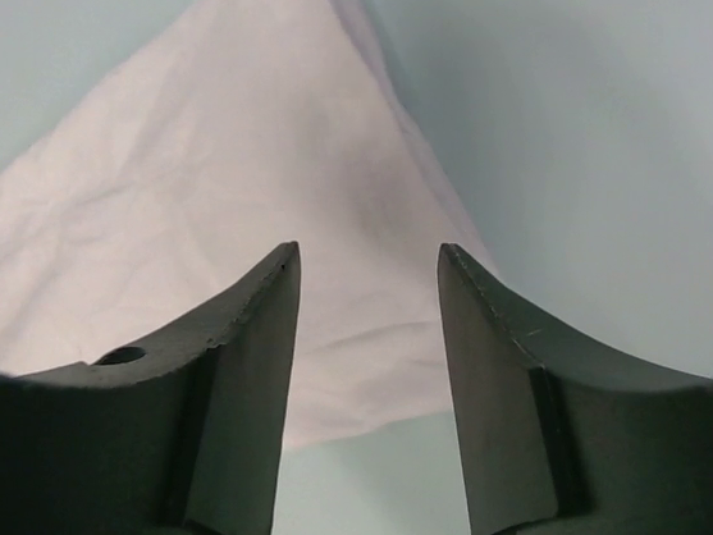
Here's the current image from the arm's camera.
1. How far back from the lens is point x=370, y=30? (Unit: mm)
213 mm
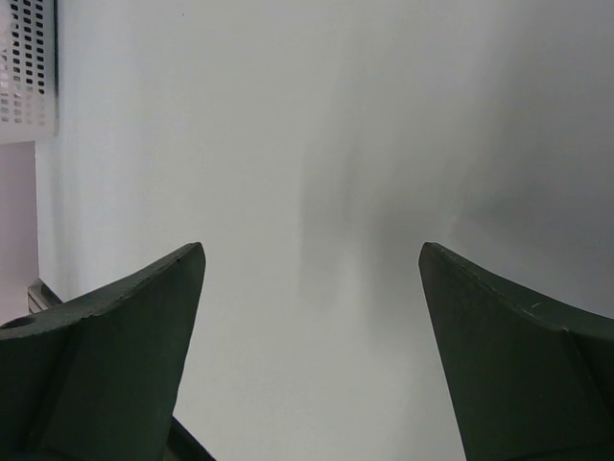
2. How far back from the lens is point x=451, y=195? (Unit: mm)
168 mm
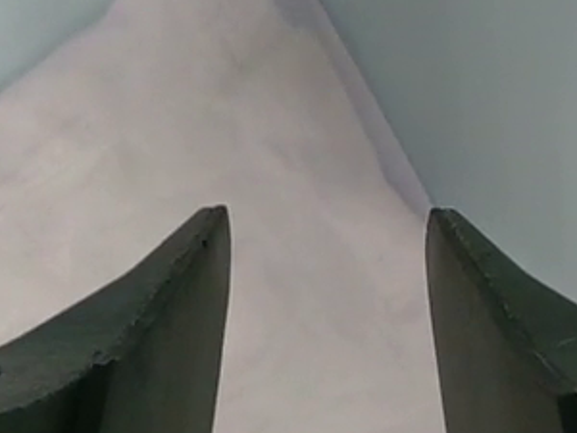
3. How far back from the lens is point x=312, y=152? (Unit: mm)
218 mm
